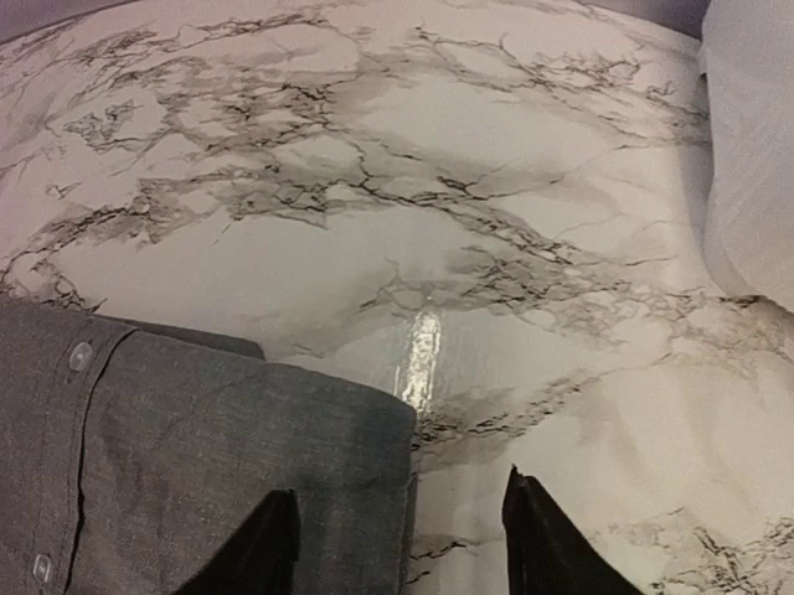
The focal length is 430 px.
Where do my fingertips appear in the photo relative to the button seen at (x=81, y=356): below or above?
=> below
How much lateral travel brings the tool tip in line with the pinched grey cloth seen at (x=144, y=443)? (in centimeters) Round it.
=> left: 8 centimeters
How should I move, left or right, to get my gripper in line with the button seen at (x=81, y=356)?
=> left
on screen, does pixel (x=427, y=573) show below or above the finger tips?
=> below
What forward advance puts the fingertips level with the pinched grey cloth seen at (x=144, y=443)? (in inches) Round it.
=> approximately 1 inch
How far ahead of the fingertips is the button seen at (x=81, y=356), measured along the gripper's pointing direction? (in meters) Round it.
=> approximately 0.05 meters
